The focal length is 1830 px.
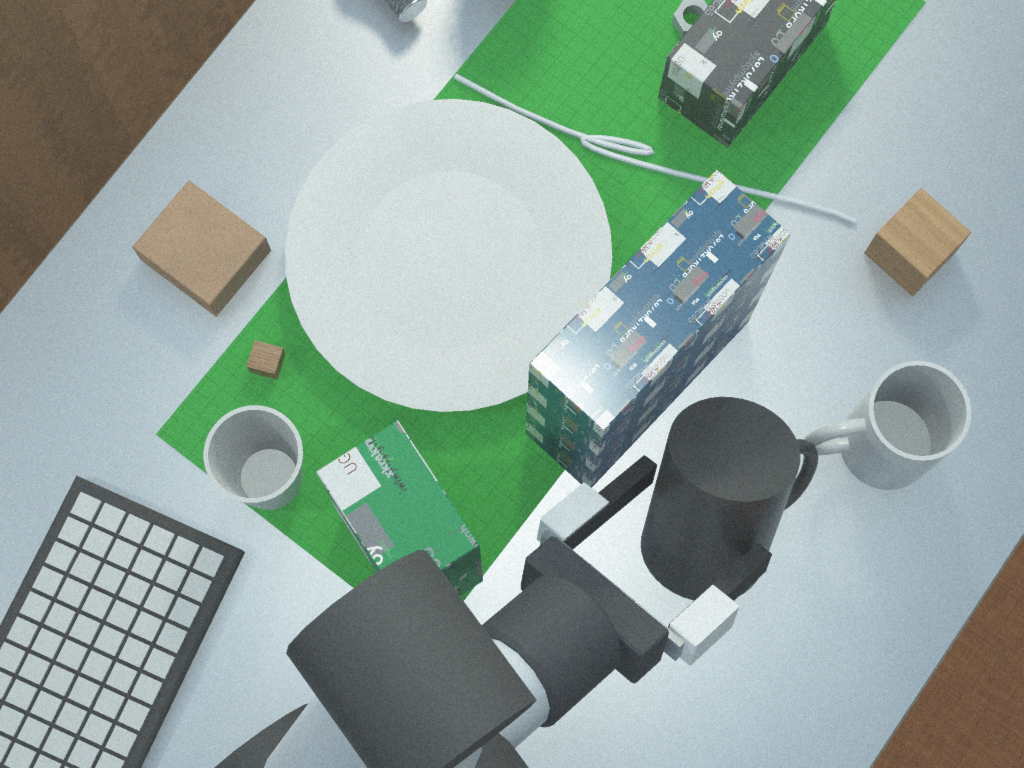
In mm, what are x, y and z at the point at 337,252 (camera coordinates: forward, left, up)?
(1322, 126, 95)

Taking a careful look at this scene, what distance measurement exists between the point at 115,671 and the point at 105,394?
0.200 m

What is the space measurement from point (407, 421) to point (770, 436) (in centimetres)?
27.4

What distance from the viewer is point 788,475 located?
115.1cm

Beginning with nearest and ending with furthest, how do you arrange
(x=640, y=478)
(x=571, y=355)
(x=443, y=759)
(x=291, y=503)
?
(x=443, y=759)
(x=571, y=355)
(x=640, y=478)
(x=291, y=503)

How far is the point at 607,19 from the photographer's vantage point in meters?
1.374

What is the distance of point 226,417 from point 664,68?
1.308 ft

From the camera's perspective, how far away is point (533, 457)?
1296 millimetres

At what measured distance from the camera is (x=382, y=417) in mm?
1302

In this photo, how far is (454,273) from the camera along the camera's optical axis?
1323 mm

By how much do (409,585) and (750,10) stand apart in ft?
2.012

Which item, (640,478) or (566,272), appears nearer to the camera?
(640,478)

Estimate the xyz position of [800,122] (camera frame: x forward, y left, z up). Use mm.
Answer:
(1355, -214, 194)

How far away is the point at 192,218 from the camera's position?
130.3 cm

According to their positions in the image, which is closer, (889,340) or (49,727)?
(49,727)

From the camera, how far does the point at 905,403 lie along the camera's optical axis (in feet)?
4.258

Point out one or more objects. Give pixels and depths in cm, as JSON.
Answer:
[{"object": "box", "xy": [651, 329], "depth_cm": 110.5}]

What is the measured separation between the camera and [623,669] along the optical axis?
112.3 cm
